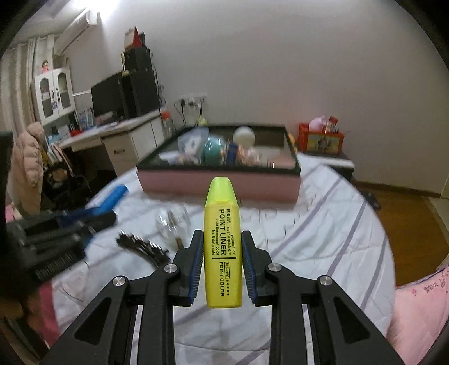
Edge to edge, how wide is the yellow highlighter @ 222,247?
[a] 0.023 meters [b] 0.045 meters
a
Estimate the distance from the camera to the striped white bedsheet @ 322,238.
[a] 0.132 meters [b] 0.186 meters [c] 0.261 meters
b
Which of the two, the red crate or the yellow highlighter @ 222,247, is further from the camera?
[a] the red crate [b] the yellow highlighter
a
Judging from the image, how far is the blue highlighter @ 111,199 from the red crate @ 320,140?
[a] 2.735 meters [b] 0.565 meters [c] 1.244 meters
c
